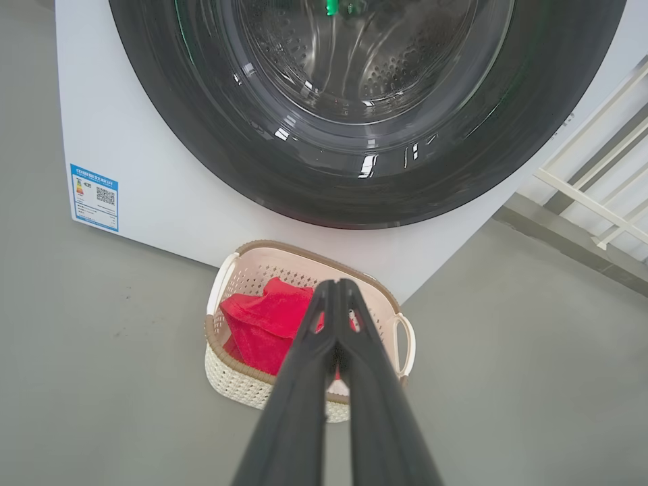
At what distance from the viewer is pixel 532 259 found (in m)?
1.184

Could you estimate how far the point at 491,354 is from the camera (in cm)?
73.9

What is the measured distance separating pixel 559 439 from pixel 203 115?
2.827 ft

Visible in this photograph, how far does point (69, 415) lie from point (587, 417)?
97.7 cm

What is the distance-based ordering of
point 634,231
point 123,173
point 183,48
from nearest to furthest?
point 183,48 < point 123,173 < point 634,231

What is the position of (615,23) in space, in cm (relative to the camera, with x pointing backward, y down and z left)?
(-27.1, -19.7, -26.1)

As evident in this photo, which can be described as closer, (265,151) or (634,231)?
(265,151)

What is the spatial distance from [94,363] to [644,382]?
1381 mm

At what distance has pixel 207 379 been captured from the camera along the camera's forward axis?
1.515 ft

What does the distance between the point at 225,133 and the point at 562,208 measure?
5.491ft

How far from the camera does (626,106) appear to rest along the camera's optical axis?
114.8cm

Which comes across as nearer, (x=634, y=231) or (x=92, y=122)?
(x=92, y=122)

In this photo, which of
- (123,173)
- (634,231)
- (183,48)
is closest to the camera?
(183,48)

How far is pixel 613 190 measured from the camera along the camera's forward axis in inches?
53.92

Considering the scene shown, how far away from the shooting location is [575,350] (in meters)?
0.891

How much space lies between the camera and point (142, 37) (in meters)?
0.317

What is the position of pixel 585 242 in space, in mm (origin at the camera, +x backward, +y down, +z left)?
(-1417, 0, -1165)

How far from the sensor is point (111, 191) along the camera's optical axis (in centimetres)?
47.7

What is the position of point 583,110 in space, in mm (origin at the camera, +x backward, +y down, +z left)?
(-364, -154, -301)

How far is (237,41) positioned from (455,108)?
0.254 m

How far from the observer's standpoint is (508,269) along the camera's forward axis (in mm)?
1054

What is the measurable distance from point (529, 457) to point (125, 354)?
0.694 meters
